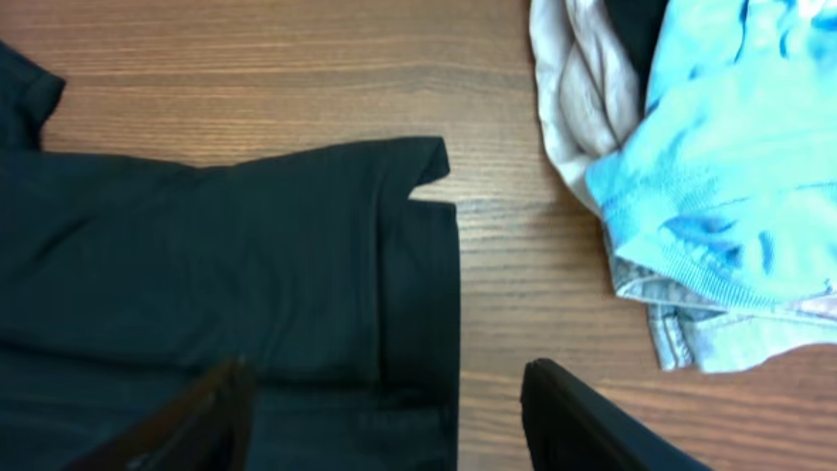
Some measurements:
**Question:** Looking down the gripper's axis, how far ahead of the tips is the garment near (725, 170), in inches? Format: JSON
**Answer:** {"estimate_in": 4.3}

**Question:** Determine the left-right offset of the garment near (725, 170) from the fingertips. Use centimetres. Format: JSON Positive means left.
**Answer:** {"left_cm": -14.1}

